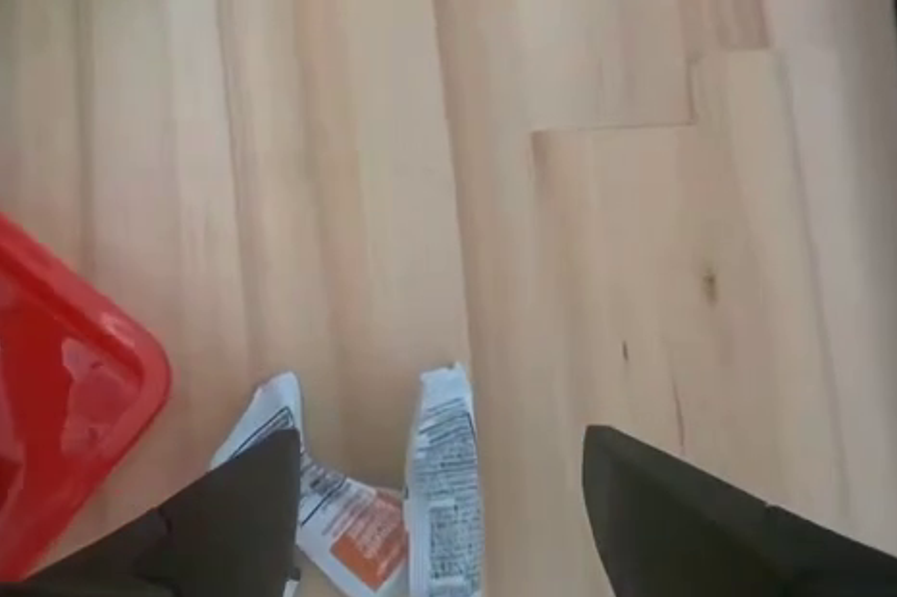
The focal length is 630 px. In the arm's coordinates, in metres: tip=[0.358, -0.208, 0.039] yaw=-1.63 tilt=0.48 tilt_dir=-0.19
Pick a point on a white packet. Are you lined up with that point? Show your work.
White packet: at (441, 467)
Where the gripper would land: (422, 443)
Gap right in the picture ≈ 0.005 m
Gap up in the picture ≈ -0.006 m
Picture right, in the arm's axes = (cos(yaw), sin(yaw)) = (cos(-1.63), sin(-1.63)) = (-0.059, -0.998)
Picture up, in the arm's axes = (-sin(yaw), cos(yaw)) = (0.998, -0.059)
Move = gap right * picture right + gap up * picture up = 0.005 * (-0.059, -0.998) + (-0.006) * (0.998, -0.059) = (-0.006, -0.005) m
New position = tip + move = (0.358, -0.208) + (-0.006, -0.005) = (0.352, -0.213) m
Length of the move = sqrt((-0.006)^2 + (-0.005)^2) = 0.008 m
Lined up (within 0.02 m)? 0.008 < 0.02, so yes
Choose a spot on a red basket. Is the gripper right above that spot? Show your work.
Red basket: at (35, 370)
Where the gripper would land: (422, 443)
Gap right in the picture ≈ -0.093 m
Gap up in the picture ≈ 0.018 m
Picture right, in the arm's axes = (cos(yaw), sin(yaw)) = (cos(-1.63), sin(-1.63)) = (-0.059, -0.998)
Picture up, in the arm's axes = (-sin(yaw), cos(yaw)) = (0.998, -0.059)
Move = gap right * picture right + gap up * picture up = -0.093 * (-0.059, -0.998) + 0.018 * (0.998, -0.059) = (0.023, 0.092) m
New position = tip + move = (0.358, -0.208) + (0.023, 0.092) = (0.381, -0.116) m
Length of the move = sqrt(0.023^2 + 0.092^2) = 0.095 m
Lined up (within 0.02 m)? 0.095 >= 0.02, so no
